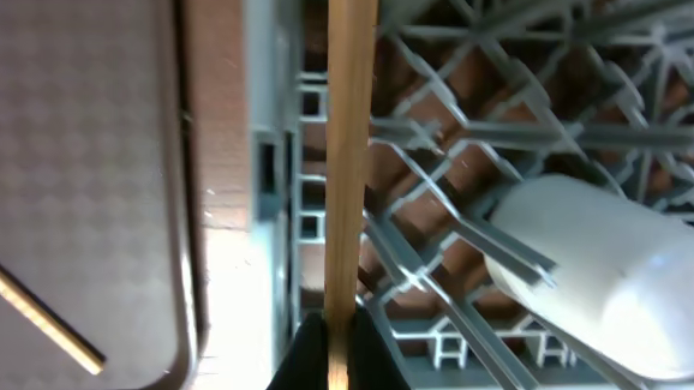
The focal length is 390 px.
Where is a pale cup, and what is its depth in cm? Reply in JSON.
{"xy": [598, 275], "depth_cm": 14.5}
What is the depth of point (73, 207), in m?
0.220
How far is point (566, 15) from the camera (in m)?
0.205
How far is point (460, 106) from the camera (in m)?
0.223
